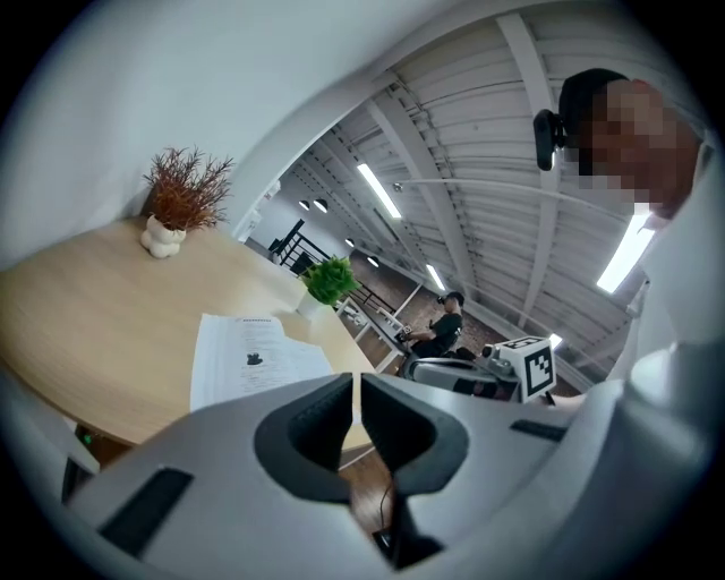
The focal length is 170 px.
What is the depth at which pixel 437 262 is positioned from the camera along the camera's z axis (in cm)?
438.1

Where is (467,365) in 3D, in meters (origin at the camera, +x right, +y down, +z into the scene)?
(0.158, 0.115, 0.222)

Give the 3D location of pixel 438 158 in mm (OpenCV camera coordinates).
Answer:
(1053, -1798, 1891)

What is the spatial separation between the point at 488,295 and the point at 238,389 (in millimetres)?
4315

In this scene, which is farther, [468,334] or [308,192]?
[308,192]

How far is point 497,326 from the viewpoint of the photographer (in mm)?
3608

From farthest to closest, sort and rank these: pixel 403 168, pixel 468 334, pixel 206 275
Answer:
pixel 468 334 → pixel 403 168 → pixel 206 275

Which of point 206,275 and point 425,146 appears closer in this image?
point 206,275

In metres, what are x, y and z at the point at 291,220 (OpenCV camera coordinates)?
(-2.061, -2.020, 4.621)

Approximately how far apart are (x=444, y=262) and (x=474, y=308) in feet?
4.844

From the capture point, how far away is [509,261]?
96.44 inches

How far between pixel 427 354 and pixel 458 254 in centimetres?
236.6

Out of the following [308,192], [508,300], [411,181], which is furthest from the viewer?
[308,192]

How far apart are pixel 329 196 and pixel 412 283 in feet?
11.517

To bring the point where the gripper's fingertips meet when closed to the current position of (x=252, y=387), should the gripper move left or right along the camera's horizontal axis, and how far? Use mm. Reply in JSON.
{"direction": "left", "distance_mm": 178}

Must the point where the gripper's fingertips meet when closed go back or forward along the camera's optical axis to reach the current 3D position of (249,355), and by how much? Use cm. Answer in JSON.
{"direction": "forward", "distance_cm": 15.8}

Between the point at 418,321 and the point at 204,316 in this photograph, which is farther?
the point at 418,321

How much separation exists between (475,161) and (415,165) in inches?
29.80

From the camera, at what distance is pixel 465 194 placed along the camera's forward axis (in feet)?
7.027

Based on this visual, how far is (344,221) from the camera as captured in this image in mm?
4887

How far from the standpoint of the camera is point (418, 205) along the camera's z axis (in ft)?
10.309

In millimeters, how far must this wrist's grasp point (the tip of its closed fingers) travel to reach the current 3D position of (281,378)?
229

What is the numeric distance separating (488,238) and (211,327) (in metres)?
3.436

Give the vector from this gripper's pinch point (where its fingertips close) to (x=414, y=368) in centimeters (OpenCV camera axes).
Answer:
(5.9, 4.9, 9.3)

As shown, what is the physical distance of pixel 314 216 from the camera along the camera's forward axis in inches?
187.47

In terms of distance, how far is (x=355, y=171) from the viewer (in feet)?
10.867

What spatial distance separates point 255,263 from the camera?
75.9 centimetres
